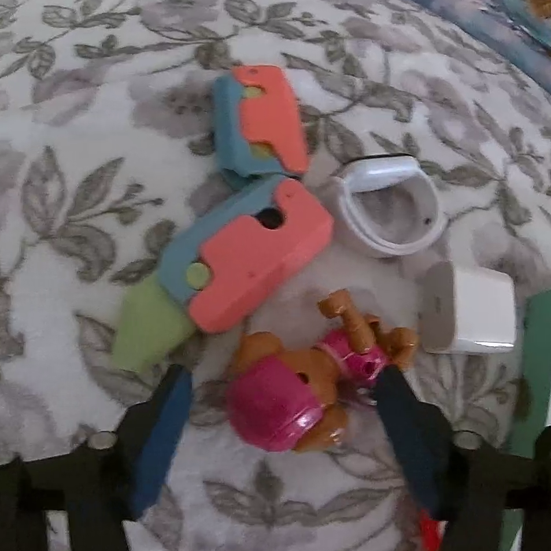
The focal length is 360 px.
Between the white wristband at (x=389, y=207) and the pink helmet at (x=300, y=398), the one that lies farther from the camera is the white wristband.
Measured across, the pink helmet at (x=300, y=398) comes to 2.9 cm.
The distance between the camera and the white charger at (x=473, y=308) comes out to 14.1 cm.
